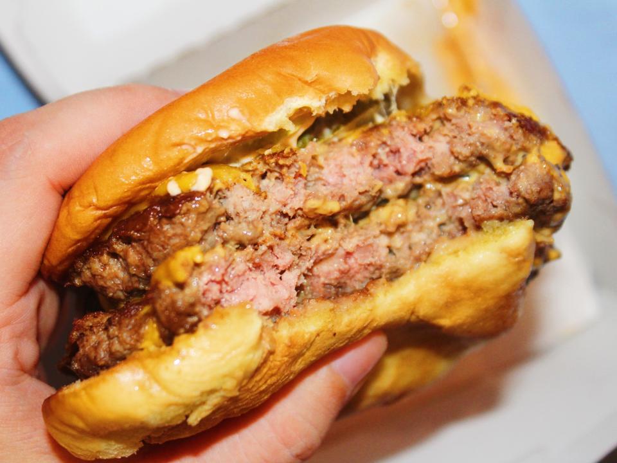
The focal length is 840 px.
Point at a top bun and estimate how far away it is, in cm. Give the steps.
Pixel: (229, 123)
Opposite edges: (44, 257), (385, 38)
Size in the image = sqrt((385 - 44)^2 + (257 - 38)^2) = 405 px
Real size ≈ 8.3 cm
Distance from the camera = focal length * real size / size in the image = 840 * 8.3 / 405 = 17.2 cm
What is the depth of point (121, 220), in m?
0.176
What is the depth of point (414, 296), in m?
0.183
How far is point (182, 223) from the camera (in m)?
0.169
